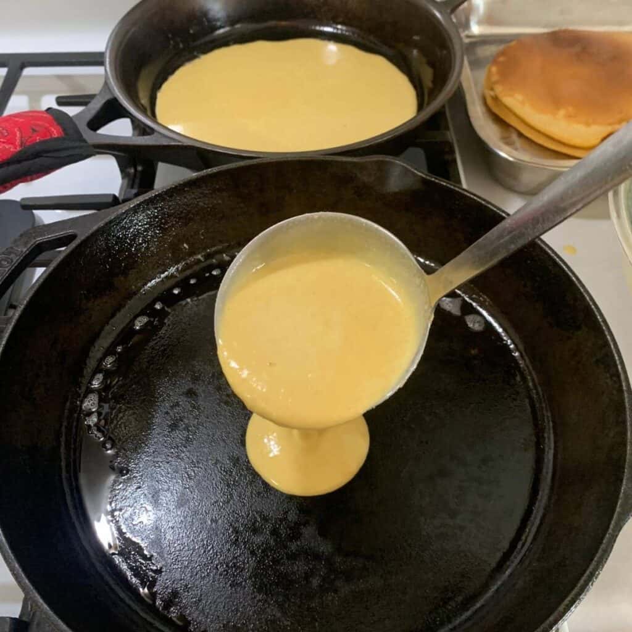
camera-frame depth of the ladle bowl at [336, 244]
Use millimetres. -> The ladle bowl at [336, 244] sits about 405 mm away.
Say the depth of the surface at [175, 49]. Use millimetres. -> Looks like 564 mm.
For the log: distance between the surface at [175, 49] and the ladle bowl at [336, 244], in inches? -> I get 9.0 in.
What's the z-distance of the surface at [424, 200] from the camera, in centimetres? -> Somewhere near 46.0 cm.
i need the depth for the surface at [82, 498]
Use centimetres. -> Somewhere near 40.6 cm.
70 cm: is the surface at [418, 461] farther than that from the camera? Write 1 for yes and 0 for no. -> 0
